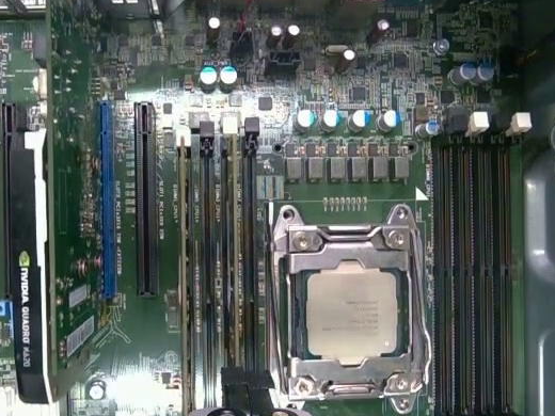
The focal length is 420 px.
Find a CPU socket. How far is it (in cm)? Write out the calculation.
Position in the image: (349, 291)
Edge pixels: (349, 225), (349, 397)
Size in pixels = 397 − 225 = 172 px
Real size ≈ 8.2 cm
Distance from the camera = focal length × real size ÷ size in pixels = 420 × 8.2 ÷ 172 = 20.0 cm
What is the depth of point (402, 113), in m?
0.207
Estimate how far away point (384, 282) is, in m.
0.199
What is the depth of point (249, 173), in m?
0.201
